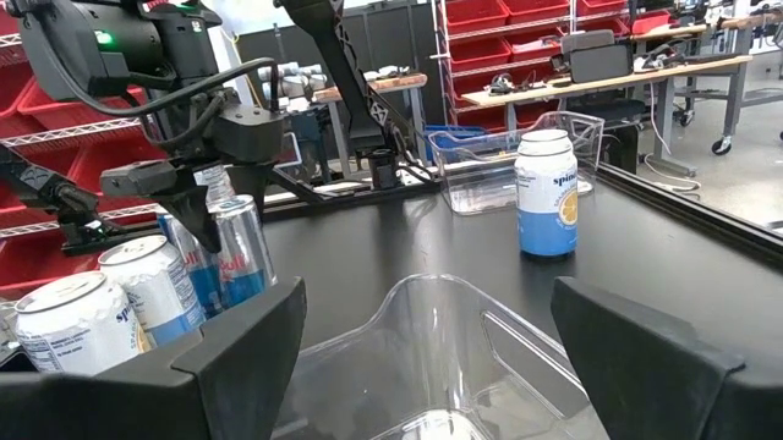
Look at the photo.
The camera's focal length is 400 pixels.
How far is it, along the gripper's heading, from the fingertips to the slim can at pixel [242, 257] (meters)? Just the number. 0.258
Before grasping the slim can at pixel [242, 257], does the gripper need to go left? Yes.
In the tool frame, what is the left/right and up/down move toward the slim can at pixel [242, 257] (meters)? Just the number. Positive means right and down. -0.158, 0.114
